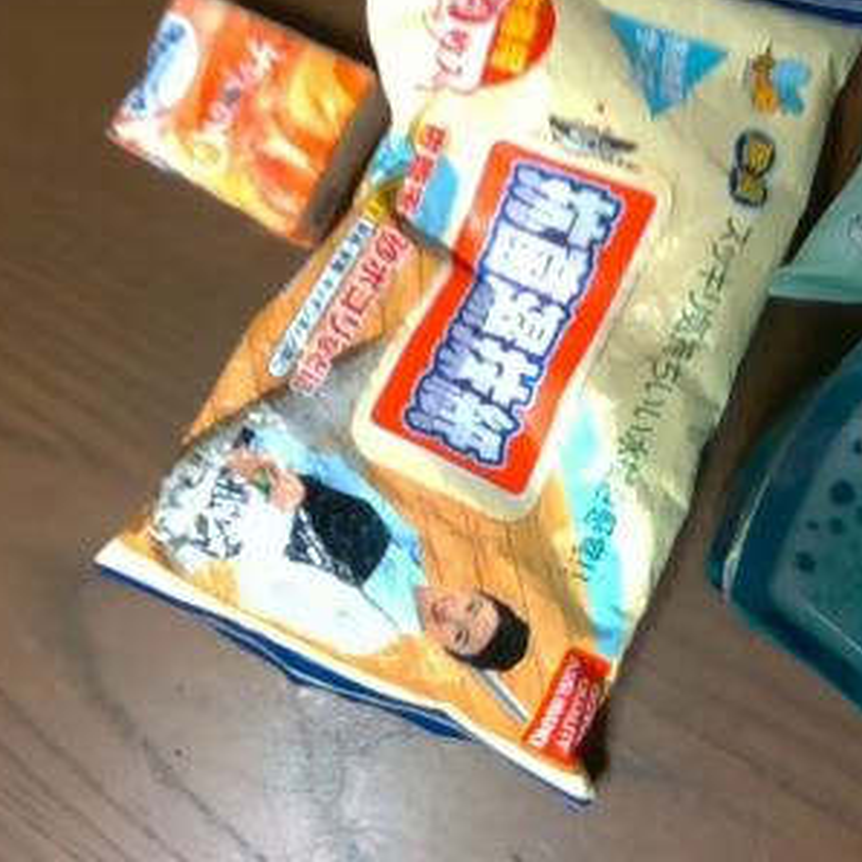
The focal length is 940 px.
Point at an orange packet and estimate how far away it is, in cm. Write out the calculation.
Location: (253, 108)
Opposite edges: (213, 191), (292, 34)
Size in the image = √((292 − 213)² + (191 − 34)²) = 176 px
Actual size ≈ 5.1 cm
Depth = focal length × actual size / size in the image = 940 × 5.1 / 176 = 27.2 cm
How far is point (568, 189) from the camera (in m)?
0.227
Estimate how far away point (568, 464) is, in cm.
22.5
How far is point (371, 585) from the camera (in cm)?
21.8
